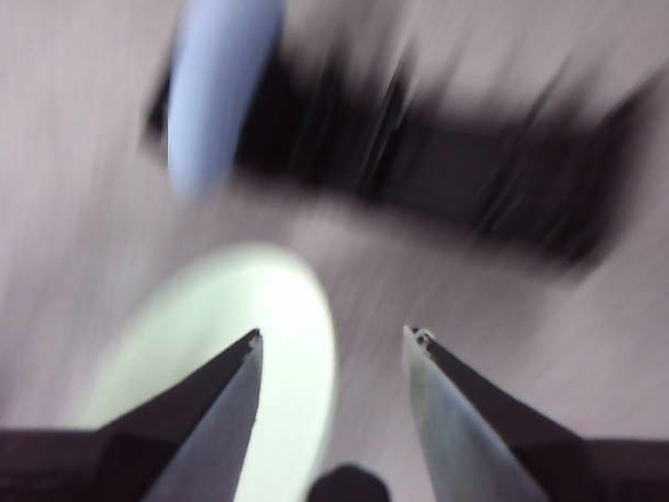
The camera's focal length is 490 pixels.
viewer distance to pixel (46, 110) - 61.7 centimetres
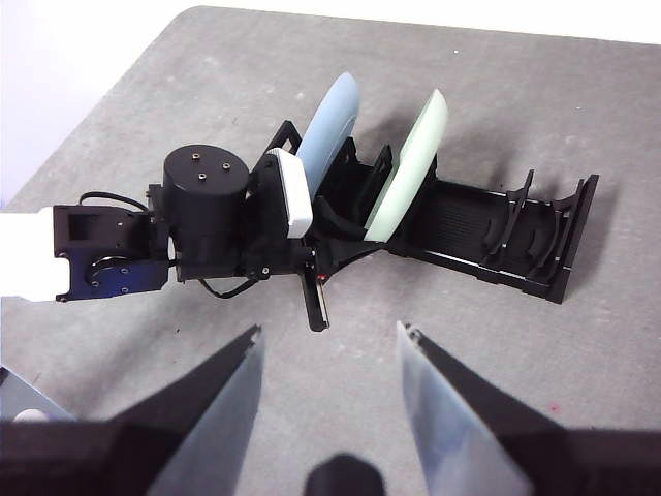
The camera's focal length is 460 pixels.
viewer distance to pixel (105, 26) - 94.5 centimetres
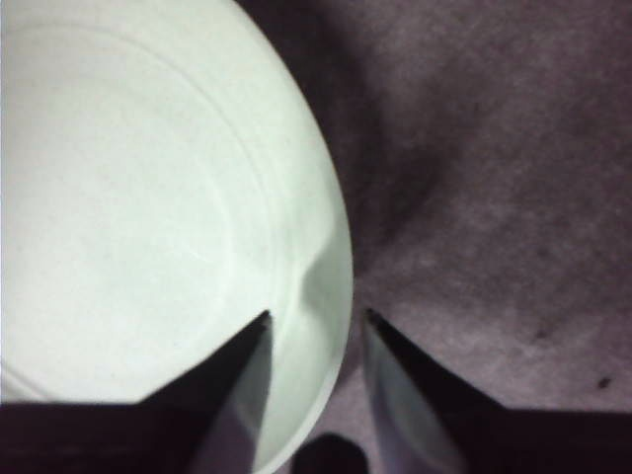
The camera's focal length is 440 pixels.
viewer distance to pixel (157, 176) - 14.0 centimetres
